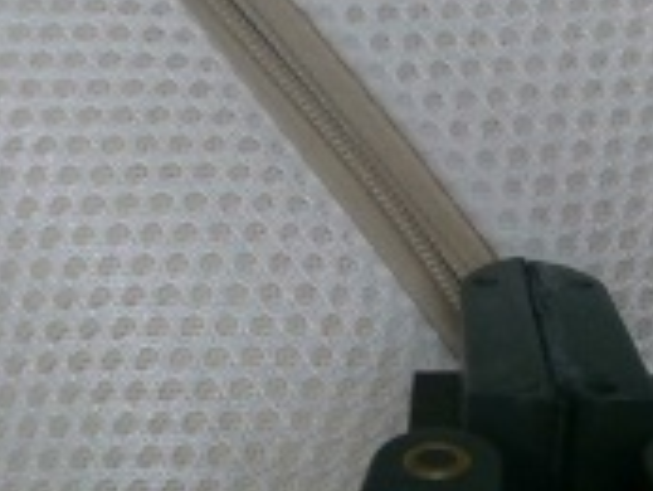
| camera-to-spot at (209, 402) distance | 101 mm. |
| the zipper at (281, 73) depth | 125 mm. |
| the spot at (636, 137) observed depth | 103 mm. |
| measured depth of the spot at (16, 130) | 130 mm. |
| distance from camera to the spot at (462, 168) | 105 mm. |
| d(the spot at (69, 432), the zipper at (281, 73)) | 58 mm. |
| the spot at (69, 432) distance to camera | 103 mm. |
